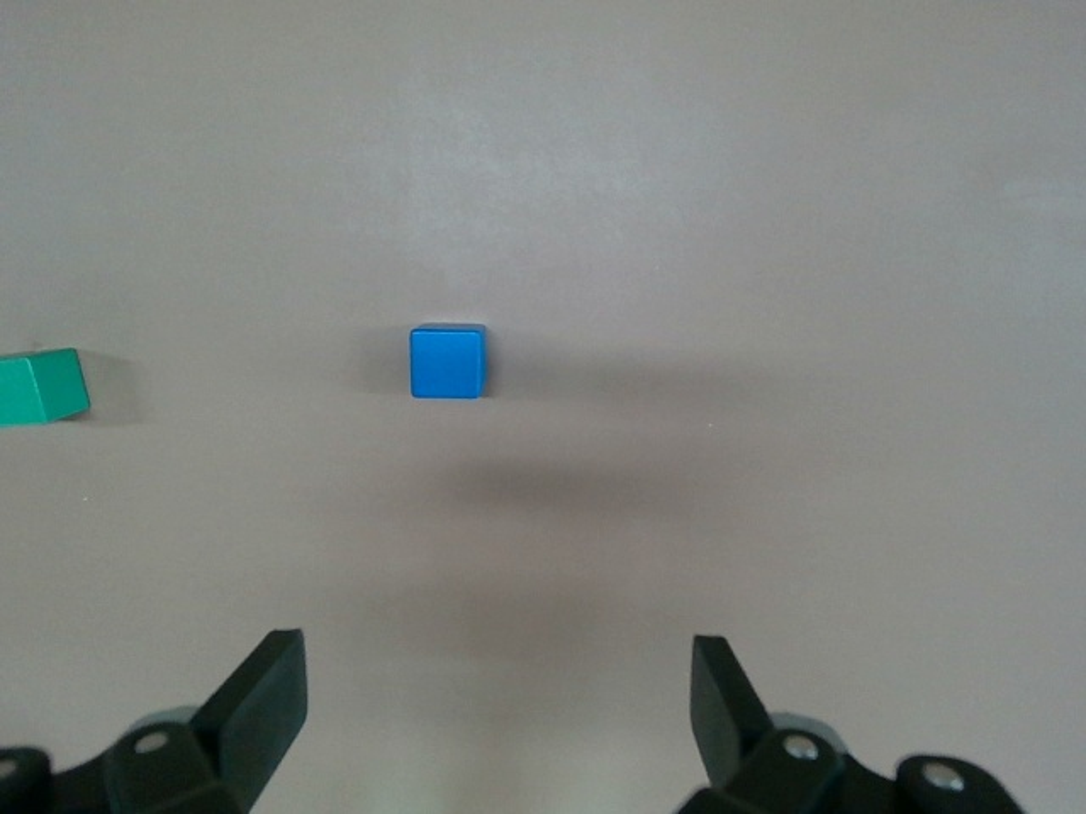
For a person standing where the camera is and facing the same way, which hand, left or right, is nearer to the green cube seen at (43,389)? left
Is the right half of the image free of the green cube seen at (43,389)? yes
